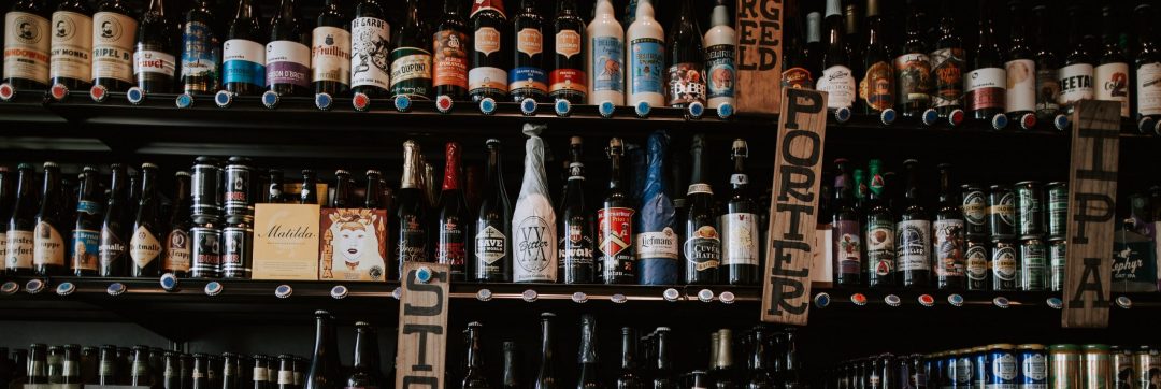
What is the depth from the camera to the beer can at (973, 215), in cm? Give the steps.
Edges: (974, 185), (975, 239)
Physical size across the line of sight ~ 12.8 cm
Apparent size = sqrt((975 - 974)**2 + (239 - 185)**2) = 54 px
Focal length ~ 980 px
Distance = focal length * physical size / apparent size = 980 * 12.8 / 54 = 232.3 cm
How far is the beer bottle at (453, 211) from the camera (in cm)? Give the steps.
Edges: (454, 142), (453, 280)
Physical size across the line of sight ~ 31.2 cm
Apparent size = sqrt((454 - 453)**2 + (280 - 142)**2) = 138 px
Distance = focal length * physical size / apparent size = 980 * 31.2 / 138 = 221.6 cm
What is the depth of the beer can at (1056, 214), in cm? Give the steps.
Edges: (1057, 181), (1057, 239)
Physical size across the line of sight ~ 13.5 cm
Apparent size = 239 - 181 = 58 px
Distance = focal length * physical size / apparent size = 980 * 13.5 / 58 = 228.1 cm
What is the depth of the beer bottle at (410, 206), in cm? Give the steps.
Edges: (413, 140), (413, 262)
Physical size across the line of sight ~ 27.3 cm
Apparent size = 262 - 140 = 122 px
Distance = focal length * physical size / apparent size = 980 * 27.3 / 122 = 219.3 cm
